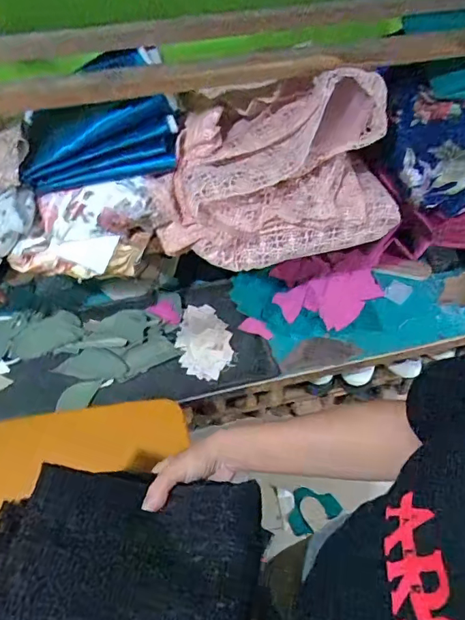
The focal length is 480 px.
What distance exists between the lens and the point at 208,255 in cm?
65.6

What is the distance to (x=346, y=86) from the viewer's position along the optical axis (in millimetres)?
538

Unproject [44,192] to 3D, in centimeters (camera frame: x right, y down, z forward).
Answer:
(-23.9, -14.9, 60.5)

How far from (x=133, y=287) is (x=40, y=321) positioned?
19.0 cm

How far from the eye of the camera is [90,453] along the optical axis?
651mm

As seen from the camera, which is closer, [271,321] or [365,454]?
[365,454]

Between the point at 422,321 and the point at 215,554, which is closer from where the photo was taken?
the point at 215,554

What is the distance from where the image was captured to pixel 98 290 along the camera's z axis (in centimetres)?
95.2

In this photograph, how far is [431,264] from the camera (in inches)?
38.83

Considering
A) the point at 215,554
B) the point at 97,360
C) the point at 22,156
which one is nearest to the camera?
the point at 215,554

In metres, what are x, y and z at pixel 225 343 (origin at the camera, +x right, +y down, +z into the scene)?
(-0.013, 0.062, 0.872)

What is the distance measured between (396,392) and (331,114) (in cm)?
102.1

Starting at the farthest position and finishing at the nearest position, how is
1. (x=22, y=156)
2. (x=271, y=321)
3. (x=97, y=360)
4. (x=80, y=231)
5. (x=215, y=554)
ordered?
(x=271, y=321)
(x=97, y=360)
(x=80, y=231)
(x=22, y=156)
(x=215, y=554)

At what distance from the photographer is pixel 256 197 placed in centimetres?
63.8

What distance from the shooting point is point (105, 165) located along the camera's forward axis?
600 millimetres

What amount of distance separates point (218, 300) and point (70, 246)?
37.0 cm

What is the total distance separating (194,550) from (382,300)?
651 millimetres

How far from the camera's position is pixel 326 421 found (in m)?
0.468

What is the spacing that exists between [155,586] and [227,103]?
556mm

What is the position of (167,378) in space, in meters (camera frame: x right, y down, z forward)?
(-0.113, 0.119, 0.826)

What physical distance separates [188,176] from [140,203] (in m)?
0.071

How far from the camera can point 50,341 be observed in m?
0.857
